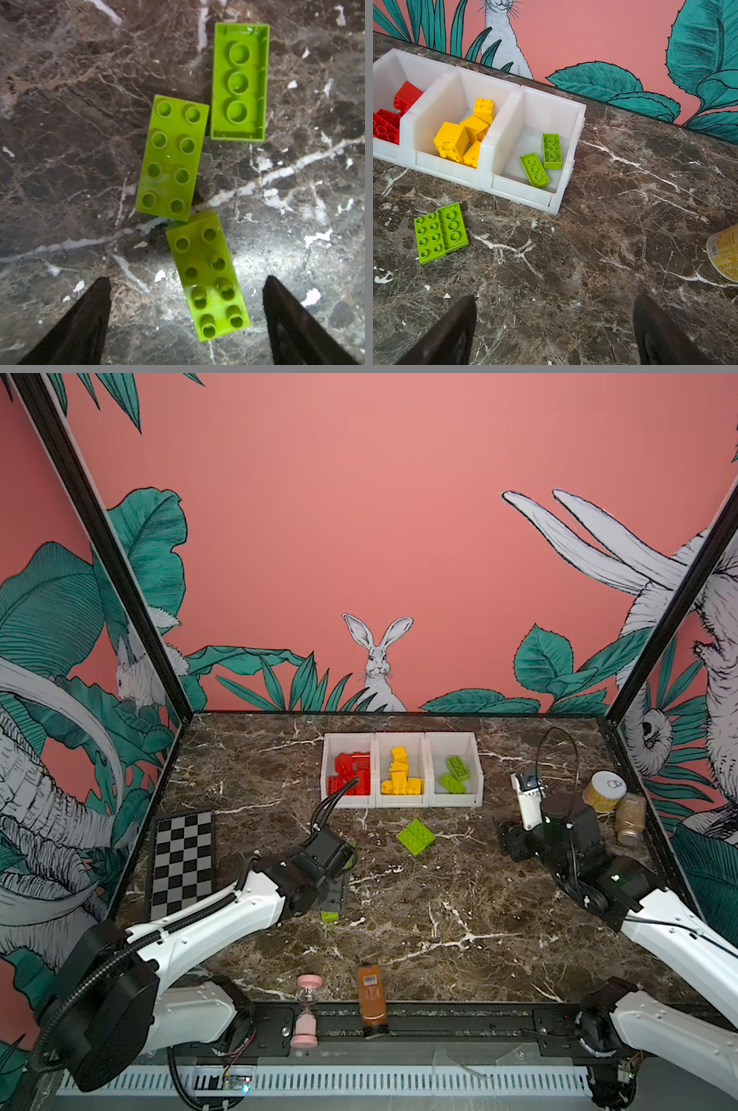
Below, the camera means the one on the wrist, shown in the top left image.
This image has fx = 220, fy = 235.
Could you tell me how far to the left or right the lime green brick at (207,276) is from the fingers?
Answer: right 1.5 cm
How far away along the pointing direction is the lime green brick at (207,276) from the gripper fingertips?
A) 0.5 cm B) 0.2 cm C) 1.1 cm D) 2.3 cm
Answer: D
